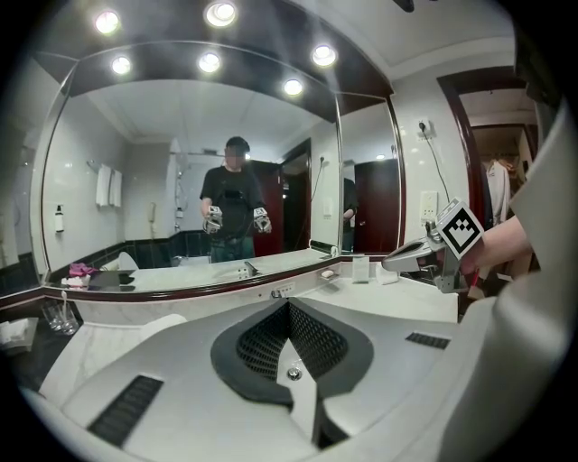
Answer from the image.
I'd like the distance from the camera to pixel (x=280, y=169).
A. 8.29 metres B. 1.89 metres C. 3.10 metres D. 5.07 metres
B. 1.89 metres

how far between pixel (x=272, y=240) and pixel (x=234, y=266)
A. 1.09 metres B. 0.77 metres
A. 1.09 metres

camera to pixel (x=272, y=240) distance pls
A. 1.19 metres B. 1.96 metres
B. 1.96 metres

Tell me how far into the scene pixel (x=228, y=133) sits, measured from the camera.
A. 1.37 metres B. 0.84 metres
A. 1.37 metres

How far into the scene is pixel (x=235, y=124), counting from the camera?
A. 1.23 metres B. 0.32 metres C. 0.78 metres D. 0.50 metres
A. 1.23 metres

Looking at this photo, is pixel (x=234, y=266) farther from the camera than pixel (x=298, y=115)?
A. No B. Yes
A. No

